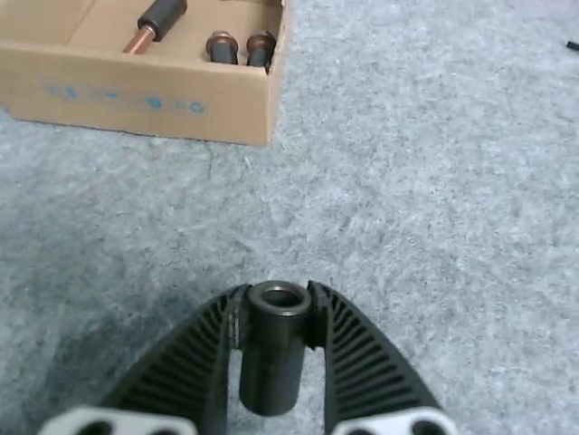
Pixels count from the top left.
Along the camera's viewing axis, the sleeve at (273, 348) is 11.8 centimeters out.
Along the optical axis, point (460, 20) is offset behind point (533, 410) by 15.1 centimeters.
The distance between the lens and point (5, 253) is 19.4 centimeters.
From the viewpoint of this photo, point (471, 336) is 18.1 centimeters away.
In camera coordinates, point (262, 238) has a depth of 20.4 centimeters.
The camera sees point (86, 399) at a depth of 16.2 centimeters.
The direct distance between the sleeve at (273, 348) and point (5, 253) works out to 15.4 centimeters.
